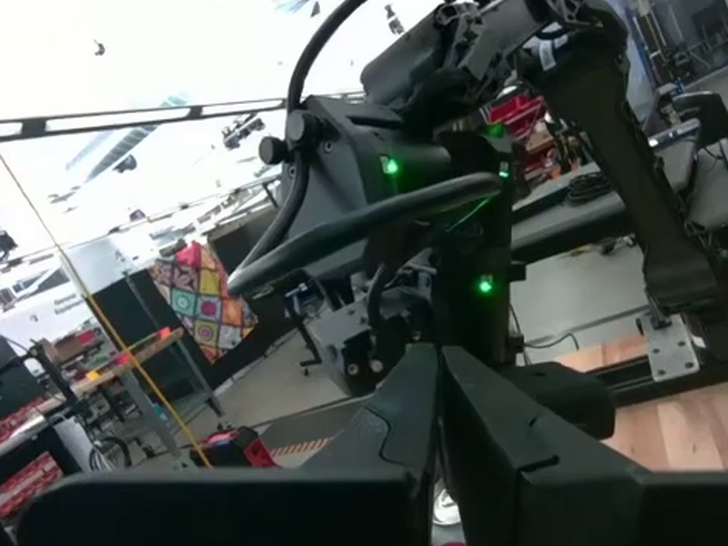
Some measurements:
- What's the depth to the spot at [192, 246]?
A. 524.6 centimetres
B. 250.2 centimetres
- A
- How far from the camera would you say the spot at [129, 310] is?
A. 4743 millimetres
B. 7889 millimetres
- A
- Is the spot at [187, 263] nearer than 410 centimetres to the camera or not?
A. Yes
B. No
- B
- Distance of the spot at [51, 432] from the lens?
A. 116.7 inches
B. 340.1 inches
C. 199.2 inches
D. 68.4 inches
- A
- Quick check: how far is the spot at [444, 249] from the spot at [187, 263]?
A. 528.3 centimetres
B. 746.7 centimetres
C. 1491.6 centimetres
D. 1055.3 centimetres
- A
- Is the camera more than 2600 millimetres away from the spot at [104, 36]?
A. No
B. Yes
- B
